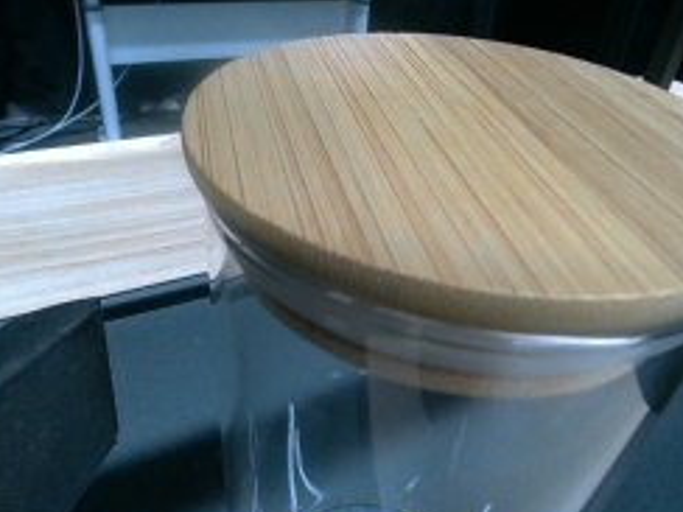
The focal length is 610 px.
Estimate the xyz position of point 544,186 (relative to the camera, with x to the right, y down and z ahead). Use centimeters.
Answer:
(2.1, -0.7, 6.2)

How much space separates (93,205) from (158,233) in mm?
45

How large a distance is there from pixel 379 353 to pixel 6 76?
197.4 cm

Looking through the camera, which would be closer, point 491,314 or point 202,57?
point 491,314

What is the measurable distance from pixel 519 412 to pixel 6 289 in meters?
0.248

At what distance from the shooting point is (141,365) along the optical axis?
0.205 m

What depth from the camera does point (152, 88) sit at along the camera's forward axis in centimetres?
178.8

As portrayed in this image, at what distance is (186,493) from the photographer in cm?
16.7

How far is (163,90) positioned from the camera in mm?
1808

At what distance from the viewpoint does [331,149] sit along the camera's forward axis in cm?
6.4

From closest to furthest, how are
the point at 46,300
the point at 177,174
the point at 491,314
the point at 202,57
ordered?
the point at 491,314 → the point at 46,300 → the point at 177,174 → the point at 202,57

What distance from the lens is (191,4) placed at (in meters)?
1.585

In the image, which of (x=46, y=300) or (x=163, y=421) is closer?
(x=163, y=421)

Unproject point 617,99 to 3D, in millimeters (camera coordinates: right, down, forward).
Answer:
(34, -19, 75)

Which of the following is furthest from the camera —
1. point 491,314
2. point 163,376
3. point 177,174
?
point 177,174

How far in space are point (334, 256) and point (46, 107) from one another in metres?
1.984

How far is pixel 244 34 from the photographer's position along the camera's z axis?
1.668 meters

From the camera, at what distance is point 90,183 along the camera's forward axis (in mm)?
331

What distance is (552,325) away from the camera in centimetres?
4.9

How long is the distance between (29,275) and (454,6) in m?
2.096

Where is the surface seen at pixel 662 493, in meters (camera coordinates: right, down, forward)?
(0.098, 0.073, 0.181)

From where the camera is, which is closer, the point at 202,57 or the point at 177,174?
the point at 177,174
